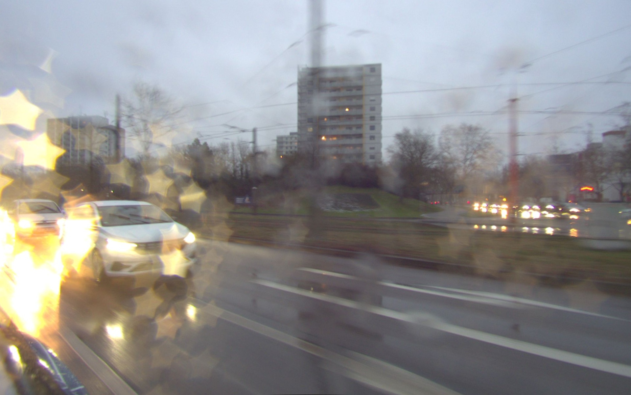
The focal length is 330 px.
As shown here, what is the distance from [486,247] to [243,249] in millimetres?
7418

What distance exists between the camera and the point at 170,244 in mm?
7140

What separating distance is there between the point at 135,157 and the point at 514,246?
1969 inches

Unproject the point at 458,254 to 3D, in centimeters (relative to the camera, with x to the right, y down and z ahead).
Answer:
(340, 130, 753)

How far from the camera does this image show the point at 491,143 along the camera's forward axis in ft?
248

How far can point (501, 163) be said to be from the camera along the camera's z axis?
7061 centimetres

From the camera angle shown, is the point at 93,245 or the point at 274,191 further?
the point at 274,191

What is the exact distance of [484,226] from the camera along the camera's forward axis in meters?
25.4

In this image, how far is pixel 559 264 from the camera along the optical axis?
6485mm

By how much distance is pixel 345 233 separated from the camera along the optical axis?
15.8 m

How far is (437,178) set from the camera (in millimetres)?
50028

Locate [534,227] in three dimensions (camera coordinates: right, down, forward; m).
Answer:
(15.91, 2.16, 23.33)

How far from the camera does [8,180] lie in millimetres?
59879

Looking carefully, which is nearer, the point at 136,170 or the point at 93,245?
the point at 93,245

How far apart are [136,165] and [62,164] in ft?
58.2

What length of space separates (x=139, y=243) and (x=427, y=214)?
46624mm

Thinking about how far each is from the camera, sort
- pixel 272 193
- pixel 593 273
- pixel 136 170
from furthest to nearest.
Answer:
pixel 272 193, pixel 136 170, pixel 593 273

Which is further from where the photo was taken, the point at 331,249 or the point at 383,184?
the point at 383,184

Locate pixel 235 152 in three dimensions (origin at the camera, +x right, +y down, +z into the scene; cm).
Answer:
(-1668, -953, 7294)

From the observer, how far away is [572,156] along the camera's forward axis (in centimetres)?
3264

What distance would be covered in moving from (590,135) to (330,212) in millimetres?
40461

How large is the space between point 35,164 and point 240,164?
28.5 metres

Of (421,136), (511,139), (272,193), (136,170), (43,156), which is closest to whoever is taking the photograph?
(511,139)
